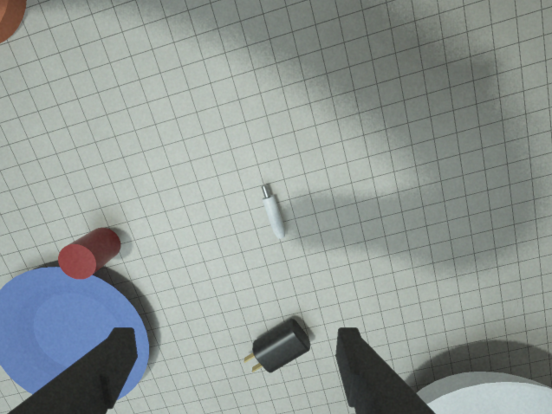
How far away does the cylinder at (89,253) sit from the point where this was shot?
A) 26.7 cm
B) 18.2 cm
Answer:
A
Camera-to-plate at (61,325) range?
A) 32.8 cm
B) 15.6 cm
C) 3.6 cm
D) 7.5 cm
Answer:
A
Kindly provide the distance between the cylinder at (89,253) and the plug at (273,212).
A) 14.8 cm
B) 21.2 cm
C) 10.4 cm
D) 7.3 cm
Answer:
A
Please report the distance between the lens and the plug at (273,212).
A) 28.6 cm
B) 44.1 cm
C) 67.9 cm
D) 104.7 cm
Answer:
A
